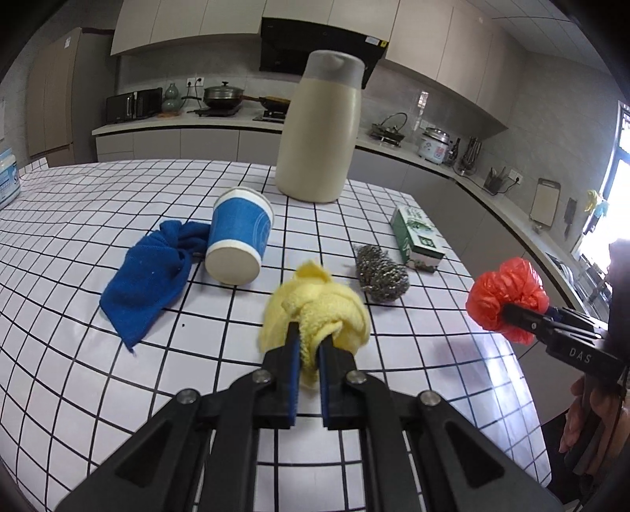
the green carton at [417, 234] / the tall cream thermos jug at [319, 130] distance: 21.0 centimeters
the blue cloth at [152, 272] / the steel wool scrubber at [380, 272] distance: 21.6 centimeters
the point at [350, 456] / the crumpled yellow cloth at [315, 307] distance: 11.5 centimeters
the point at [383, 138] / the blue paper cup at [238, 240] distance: 185.2 centimeters
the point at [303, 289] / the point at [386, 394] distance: 7.1 centimeters
